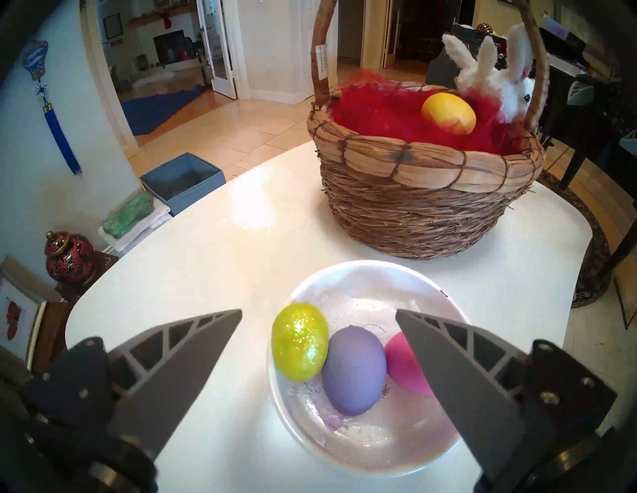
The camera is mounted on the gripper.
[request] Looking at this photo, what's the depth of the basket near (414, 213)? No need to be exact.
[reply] 200 mm.
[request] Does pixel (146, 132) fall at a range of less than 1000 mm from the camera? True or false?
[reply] False.
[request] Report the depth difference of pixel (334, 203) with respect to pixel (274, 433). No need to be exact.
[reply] 106 mm.
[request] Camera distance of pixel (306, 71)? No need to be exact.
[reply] 2727 mm.
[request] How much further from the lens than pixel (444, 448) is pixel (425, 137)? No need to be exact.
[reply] 92 mm.
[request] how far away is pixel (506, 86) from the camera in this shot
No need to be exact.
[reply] 199 mm.
